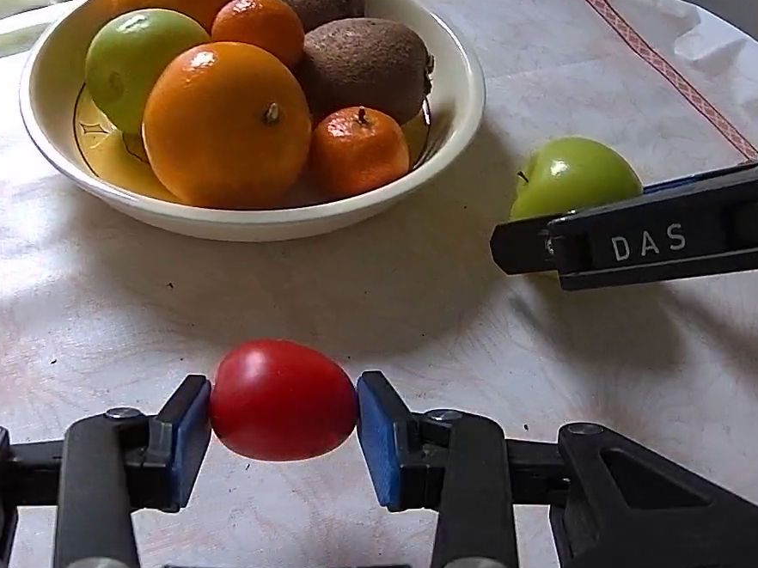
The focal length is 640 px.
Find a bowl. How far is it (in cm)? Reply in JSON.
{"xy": [54, 69], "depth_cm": 27.2}
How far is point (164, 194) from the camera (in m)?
0.248
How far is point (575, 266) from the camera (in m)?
0.149
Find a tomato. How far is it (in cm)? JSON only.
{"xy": [278, 399], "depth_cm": 13.6}
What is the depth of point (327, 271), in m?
0.237
